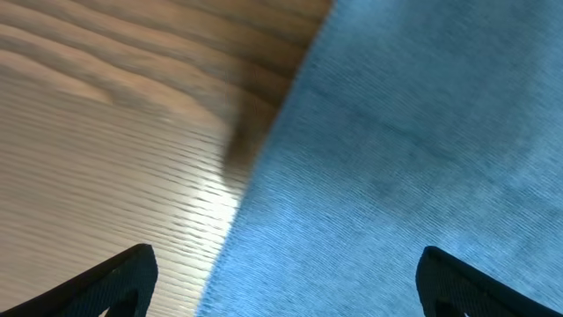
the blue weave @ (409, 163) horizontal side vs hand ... right
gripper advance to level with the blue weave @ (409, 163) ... 4 cm
